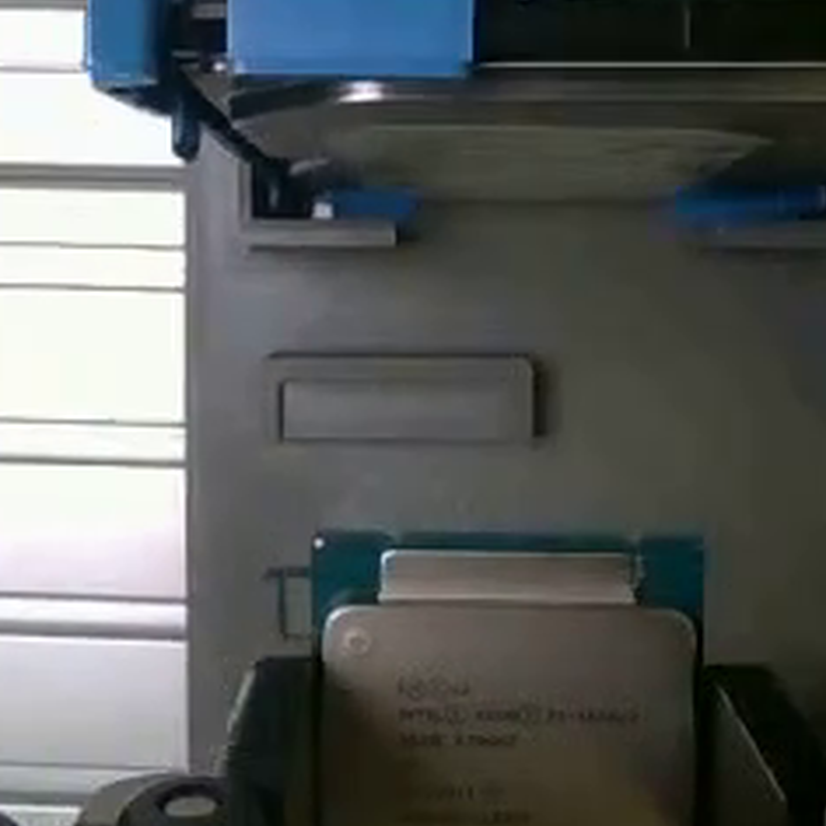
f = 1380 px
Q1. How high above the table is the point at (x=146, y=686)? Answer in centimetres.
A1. Approx. 0.0 cm

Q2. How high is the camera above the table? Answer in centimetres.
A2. Approx. 30.4 cm

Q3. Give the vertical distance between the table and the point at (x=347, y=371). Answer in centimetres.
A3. Approx. 1.7 cm

